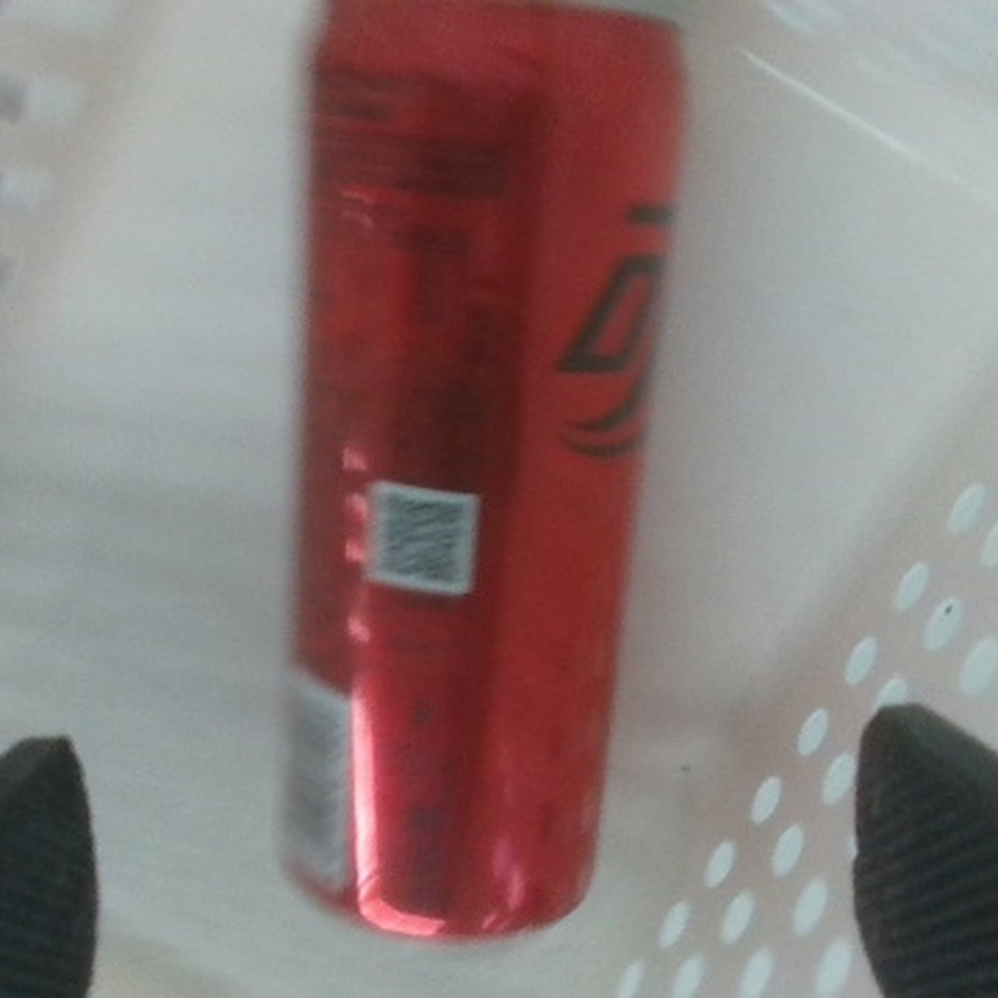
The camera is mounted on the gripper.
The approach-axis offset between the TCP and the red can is 70 millimetres.
